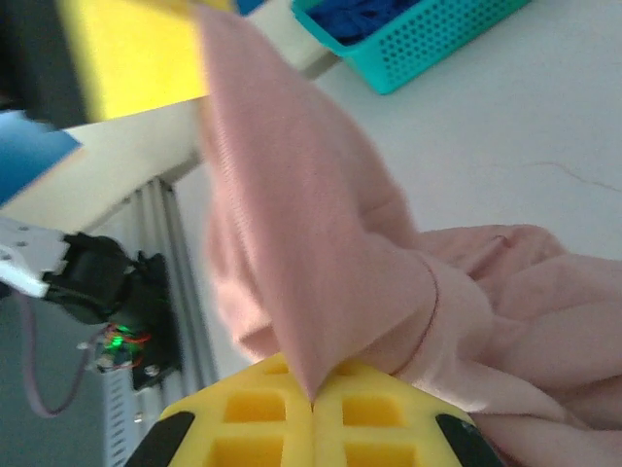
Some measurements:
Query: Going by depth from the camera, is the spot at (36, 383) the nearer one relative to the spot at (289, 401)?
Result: No.
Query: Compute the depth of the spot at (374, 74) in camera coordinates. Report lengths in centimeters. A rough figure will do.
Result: 50 centimetres.
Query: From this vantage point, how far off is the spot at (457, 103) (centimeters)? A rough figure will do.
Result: 47 centimetres.
